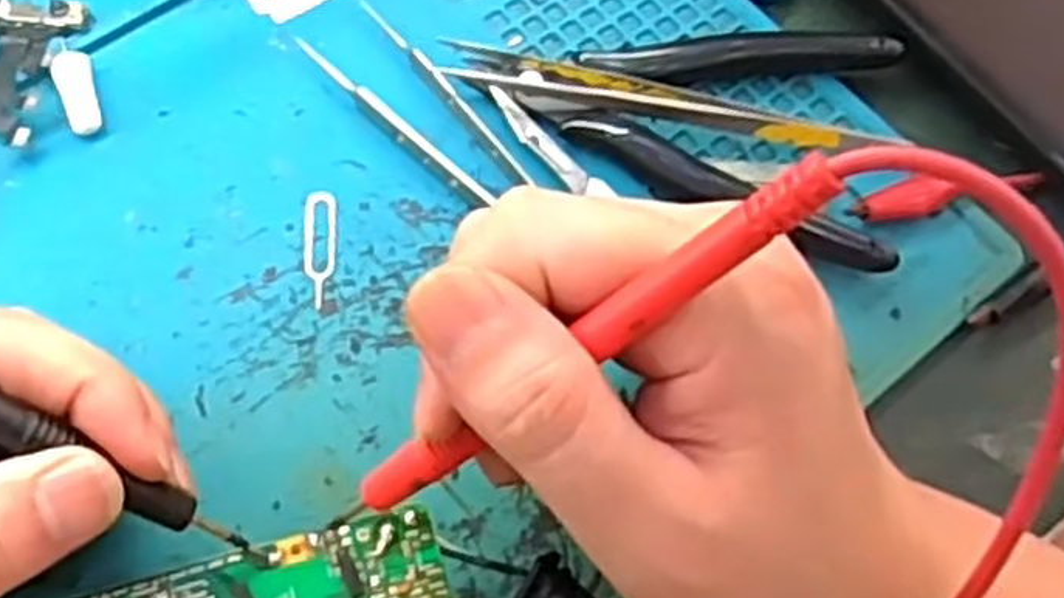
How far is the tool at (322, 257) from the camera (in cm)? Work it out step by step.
Edges: (321, 190), (319, 310)
True size parallel to the image plane ~ 3.2 cm
Size in the image = sqrt((321 - 319)**2 + (310 - 190)**2) = 120 px
Focal length ~ 1100 px
Depth = focal length * true size / size in the image = 1100 * 3.2 / 120 = 29.3 cm
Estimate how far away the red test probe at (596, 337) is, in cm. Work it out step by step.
Edges: (361, 507), (850, 154)
True size parallel to the image plane ~ 11.0 cm
Size in the image = sqrt((850 - 361)**2 + (507 - 154)**2) = 603 px
Depth = focal length * true size / size in the image = 1100 * 11.0 / 603 = 20.1 cm
